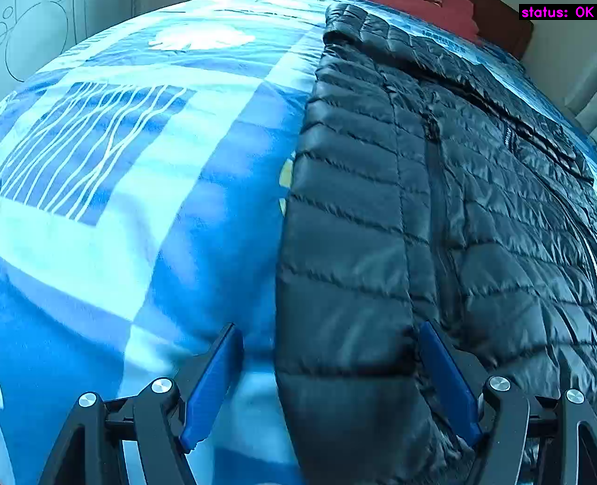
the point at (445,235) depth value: 152mm.
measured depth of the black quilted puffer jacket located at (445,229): 154mm.
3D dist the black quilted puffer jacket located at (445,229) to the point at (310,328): 105mm.
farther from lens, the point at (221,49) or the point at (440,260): The point at (221,49).
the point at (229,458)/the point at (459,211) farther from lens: The point at (459,211).
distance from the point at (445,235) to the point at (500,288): 46mm.
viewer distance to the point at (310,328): 102mm.
